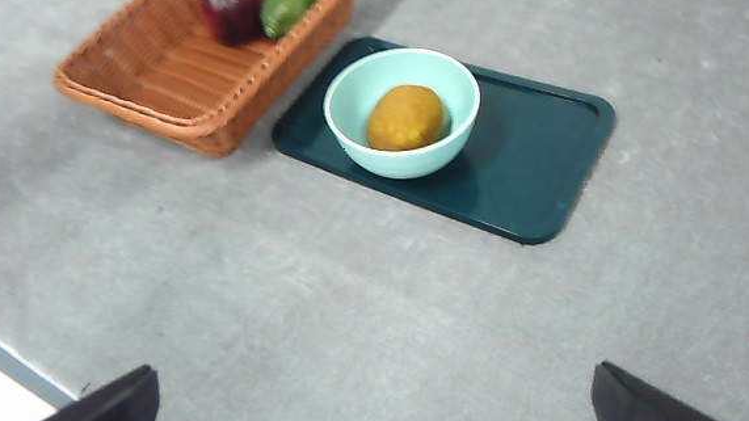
Operator: Say whether the bowl near (459, 88) is less than 20 cm from the pincer tips.
Robot: no
Operator: Sideways move to line up with the plate near (542, 179), please. Reply in plain English.
Robot: The arm's lateral step to align the jaws with the plate near (542, 179) is 13.2 cm to the right.
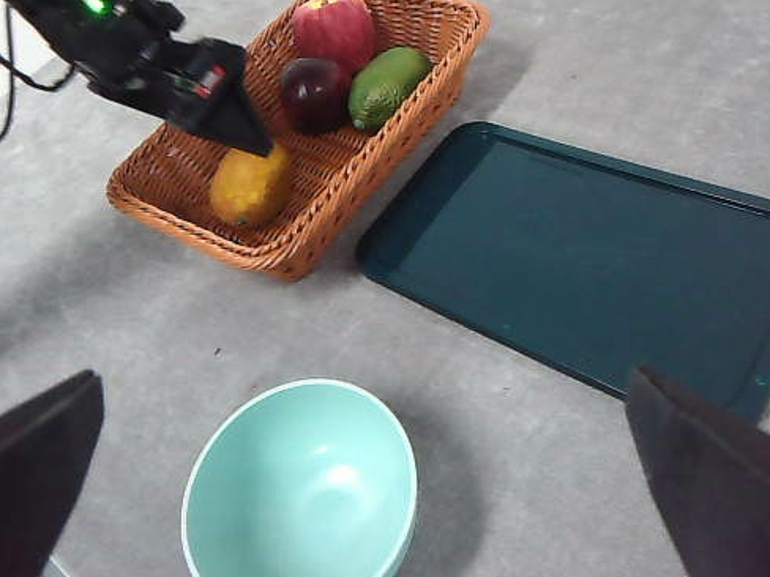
Operator: Say whether the dark green tray near (590, 262) is less than 28 cm from the pincer tips.
Robot: no
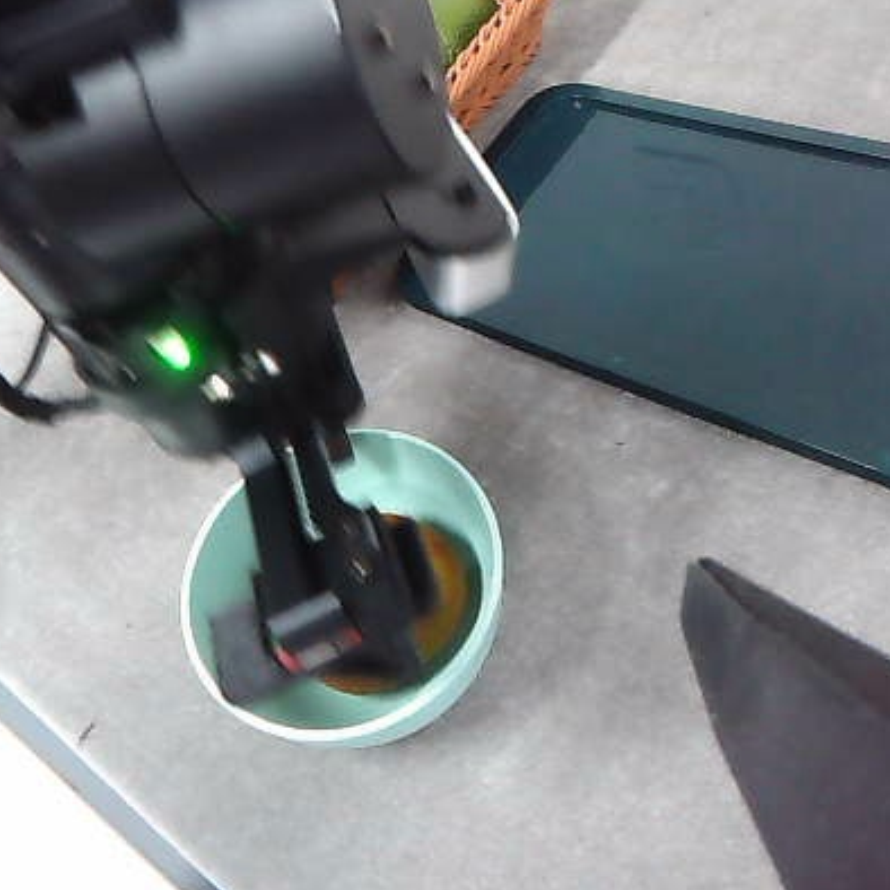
Operator: Say whether the plate near (739, 274) is less than 76 cm from the pincer tips.
Robot: yes
